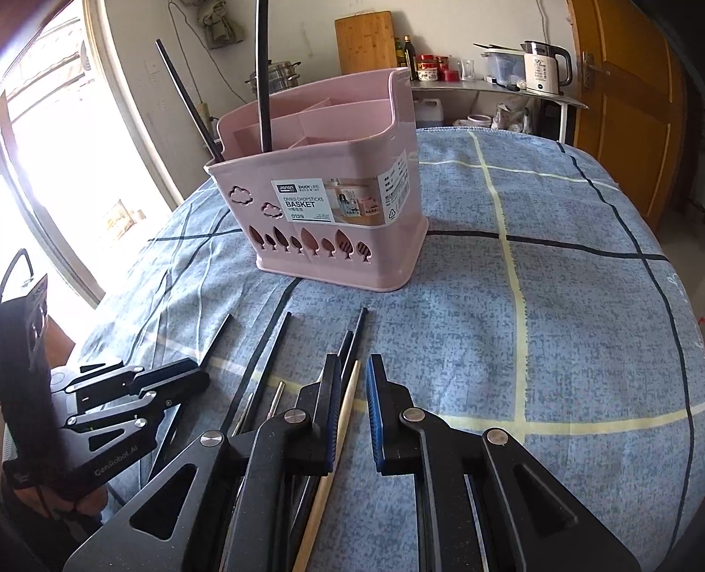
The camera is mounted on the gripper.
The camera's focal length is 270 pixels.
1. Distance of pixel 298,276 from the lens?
approx. 221 mm
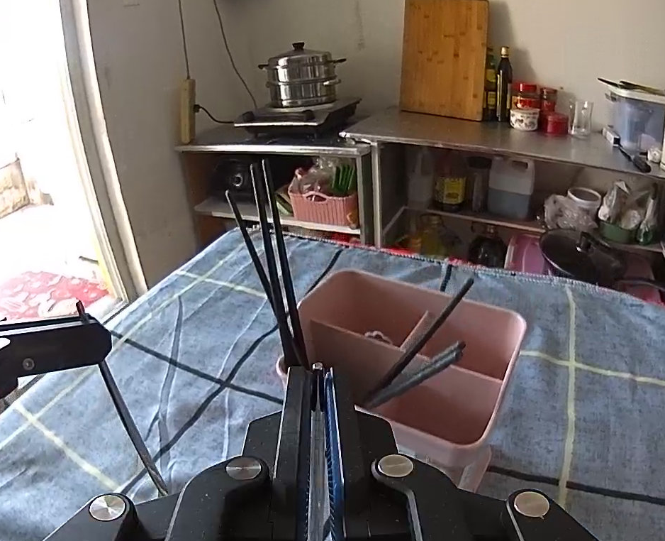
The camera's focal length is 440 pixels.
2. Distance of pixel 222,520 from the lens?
approx. 64 mm
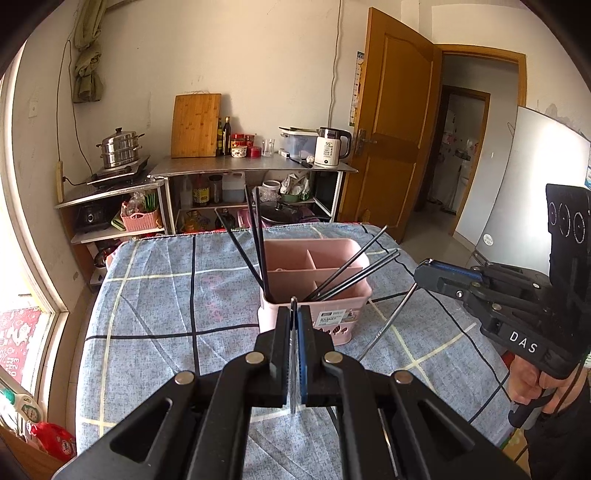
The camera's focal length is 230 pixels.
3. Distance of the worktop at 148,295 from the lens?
approx. 370 mm
